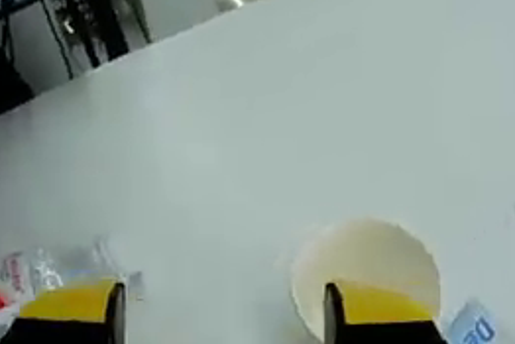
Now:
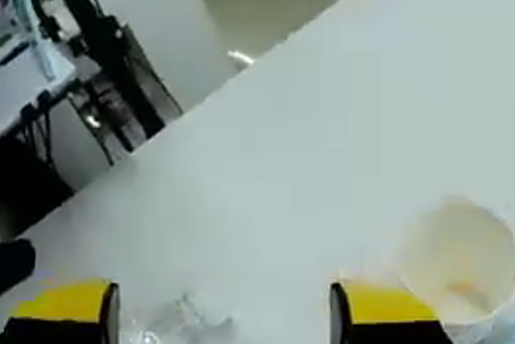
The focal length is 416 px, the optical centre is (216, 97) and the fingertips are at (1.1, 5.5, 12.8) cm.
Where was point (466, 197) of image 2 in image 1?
[396, 223]
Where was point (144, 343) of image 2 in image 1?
[46, 276]
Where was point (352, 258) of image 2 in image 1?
[276, 248]
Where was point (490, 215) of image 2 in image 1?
[420, 247]
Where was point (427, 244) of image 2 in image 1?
[347, 266]
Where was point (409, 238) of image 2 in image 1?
[328, 248]
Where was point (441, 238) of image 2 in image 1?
[362, 257]
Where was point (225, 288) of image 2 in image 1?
[140, 244]
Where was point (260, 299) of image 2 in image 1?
[174, 265]
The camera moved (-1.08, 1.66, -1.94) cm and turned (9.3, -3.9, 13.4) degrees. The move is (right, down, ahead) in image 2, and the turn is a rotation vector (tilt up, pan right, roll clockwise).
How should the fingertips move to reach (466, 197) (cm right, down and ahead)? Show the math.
Match in image 1: (396, 223)
Lens distortion: too large to triangulate
Depth ≈ 26.4 cm
Right of the camera ≈ 18.8 cm
Down from the camera ≈ 7.5 cm
Offset = (right, down, depth) - fingertips = (18.8, 7.5, 26.4) - (1.1, 5.5, 12.8) = (17.7, 2.0, 13.6) cm
Between the fingers? no
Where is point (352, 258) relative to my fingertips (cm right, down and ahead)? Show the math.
Match in image 1: (276, 248)
Lens distortion: too large to triangulate
Depth ≈ 27.1 cm
Right of the camera ≈ 9.8 cm
Down from the camera ≈ 11.6 cm
Offset = (right, down, depth) - fingertips = (9.8, 11.6, 27.1) - (1.1, 5.5, 12.8) = (8.7, 6.1, 14.3) cm
Between the fingers? no
